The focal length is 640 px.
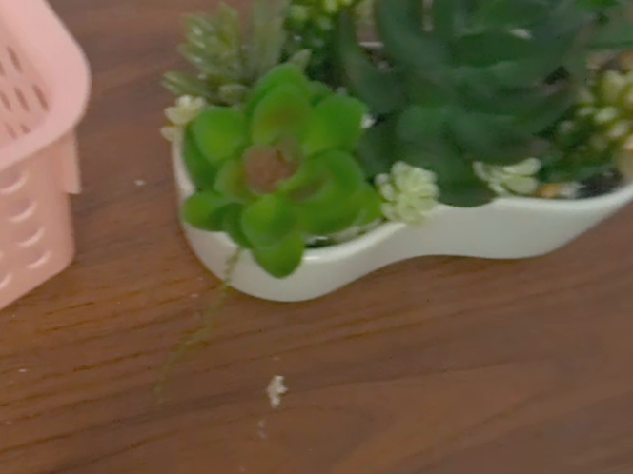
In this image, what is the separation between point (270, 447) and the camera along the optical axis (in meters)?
0.221

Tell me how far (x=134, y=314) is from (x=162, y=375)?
0.079 feet

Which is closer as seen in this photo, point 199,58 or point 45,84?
point 45,84

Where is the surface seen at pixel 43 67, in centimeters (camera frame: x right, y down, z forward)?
(-7.3, -4.4, 16.9)

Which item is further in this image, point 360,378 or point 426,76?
point 360,378

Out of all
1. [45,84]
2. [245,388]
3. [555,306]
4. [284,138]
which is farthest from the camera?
[555,306]

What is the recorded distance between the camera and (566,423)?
0.832ft

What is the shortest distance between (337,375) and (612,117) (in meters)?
0.103

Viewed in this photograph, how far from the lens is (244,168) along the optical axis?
0.635ft

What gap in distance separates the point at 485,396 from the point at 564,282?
5.4 centimetres

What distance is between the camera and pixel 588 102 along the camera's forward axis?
0.234 m

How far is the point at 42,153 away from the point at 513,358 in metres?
0.179

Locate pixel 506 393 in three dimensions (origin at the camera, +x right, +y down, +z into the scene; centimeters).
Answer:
(6.3, 5.3, 25.2)

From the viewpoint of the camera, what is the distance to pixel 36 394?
206mm

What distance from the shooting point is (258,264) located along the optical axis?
19.6 cm

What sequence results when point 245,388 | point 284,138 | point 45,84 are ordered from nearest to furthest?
point 45,84
point 284,138
point 245,388

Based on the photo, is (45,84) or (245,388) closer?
(45,84)

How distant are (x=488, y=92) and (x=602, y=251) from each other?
4.00 inches

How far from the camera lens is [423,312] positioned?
25.8 cm

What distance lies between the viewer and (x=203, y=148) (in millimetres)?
193

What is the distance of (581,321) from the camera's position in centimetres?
27.3

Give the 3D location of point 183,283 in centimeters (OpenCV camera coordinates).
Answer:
(-4.8, 1.5, 23.9)

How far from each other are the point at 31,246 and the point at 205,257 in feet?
0.209
